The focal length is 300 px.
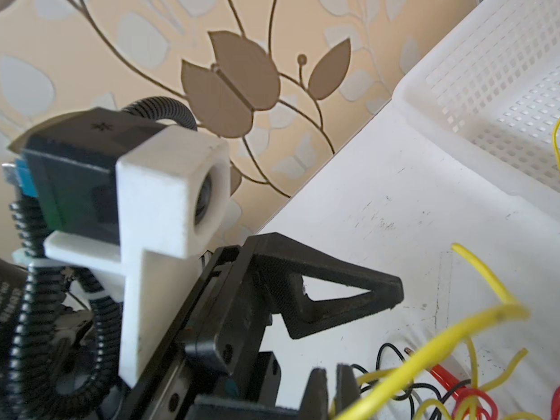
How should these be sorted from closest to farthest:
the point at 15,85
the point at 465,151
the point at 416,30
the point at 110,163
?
the point at 110,163 → the point at 465,151 → the point at 15,85 → the point at 416,30

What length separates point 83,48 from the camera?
45.4 centimetres

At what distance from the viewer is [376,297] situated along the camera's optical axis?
157 millimetres

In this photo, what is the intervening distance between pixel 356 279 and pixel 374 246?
0.757 ft

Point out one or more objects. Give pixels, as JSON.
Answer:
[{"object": "yellow cable", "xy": [448, 340]}, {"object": "thin yellow wire", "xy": [425, 360]}]

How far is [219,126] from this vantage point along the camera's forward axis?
0.542 m

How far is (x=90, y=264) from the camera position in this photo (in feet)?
0.336

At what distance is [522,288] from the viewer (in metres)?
0.232

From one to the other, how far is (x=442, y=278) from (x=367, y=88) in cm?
40.4

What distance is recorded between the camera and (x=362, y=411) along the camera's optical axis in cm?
6.7

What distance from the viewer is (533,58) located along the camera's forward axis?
317 millimetres

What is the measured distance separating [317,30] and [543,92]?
1.133ft

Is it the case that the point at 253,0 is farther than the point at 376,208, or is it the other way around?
the point at 253,0

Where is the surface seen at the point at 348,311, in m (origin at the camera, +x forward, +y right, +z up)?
(0.169, 0.041, -0.054)

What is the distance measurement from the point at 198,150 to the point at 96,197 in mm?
29

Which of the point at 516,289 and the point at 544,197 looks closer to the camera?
the point at 544,197

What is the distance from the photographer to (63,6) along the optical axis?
43.0 cm

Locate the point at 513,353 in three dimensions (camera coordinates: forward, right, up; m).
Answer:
(0.215, 0.189, -0.109)
